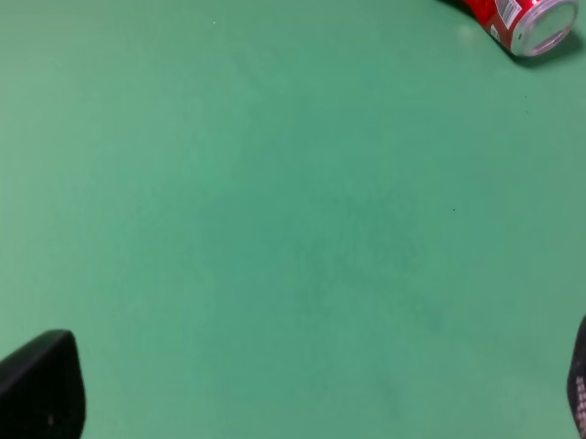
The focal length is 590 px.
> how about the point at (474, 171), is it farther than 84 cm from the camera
no
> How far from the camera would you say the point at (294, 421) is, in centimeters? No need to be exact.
32 cm from the camera.
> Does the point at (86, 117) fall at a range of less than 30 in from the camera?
yes
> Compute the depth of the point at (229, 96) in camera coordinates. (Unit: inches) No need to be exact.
It's about 17 in away.
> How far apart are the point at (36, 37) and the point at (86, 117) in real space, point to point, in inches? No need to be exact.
~4 in
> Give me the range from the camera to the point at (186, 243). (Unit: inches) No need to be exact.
15 in or so.
